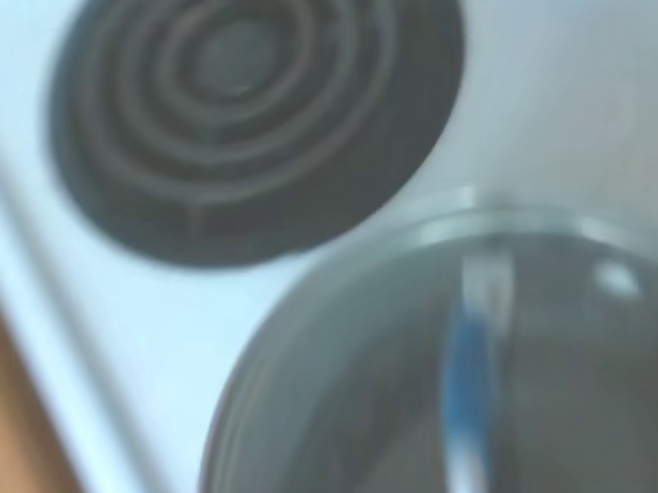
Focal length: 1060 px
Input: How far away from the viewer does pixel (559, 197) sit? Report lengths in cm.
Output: 41.2 centimeters.
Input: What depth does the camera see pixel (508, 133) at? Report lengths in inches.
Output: 16.9 inches.
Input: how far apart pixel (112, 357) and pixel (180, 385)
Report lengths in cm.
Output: 3.0 centimeters.
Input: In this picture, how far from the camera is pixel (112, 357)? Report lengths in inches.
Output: 16.7 inches.
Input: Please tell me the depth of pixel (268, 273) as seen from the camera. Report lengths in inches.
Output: 16.8 inches.
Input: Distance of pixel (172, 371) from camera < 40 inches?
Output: Yes.
